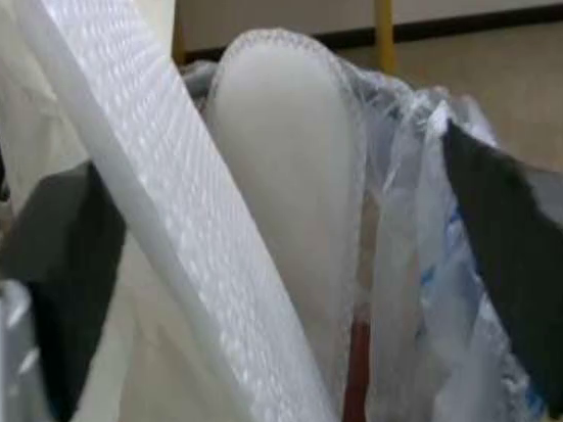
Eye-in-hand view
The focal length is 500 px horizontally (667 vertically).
Prompt: Determine whether the surface at (199, 12) is located at a distance greater than 2ft from the camera.
A) Yes B) No
Response: A)

Prompt: Range to the surface at (24, 137)?
A) 0.3ft B) 0.2ft C) 0.6ft D) 0.1ft
Response: C)

Prompt: Going by depth from the camera, is the surface at (251, 86) the nearer one relative to the surface at (193, 20)?
A) Yes B) No
Response: A)

Prompt: Looking at this photo, what's the depth of the surface at (482, 6)?
A) 8.8ft B) 5.8ft
Response: B)

Prompt: How far is the surface at (527, 122) from where the picture was taken?
A) 4.0ft B) 0.5ft C) 1.1ft D) 2.1ft
Response: A)

Prompt: Distance of the surface at (245, 109) from the lens?
A) 0.5ft B) 0.8ft
Response: B)

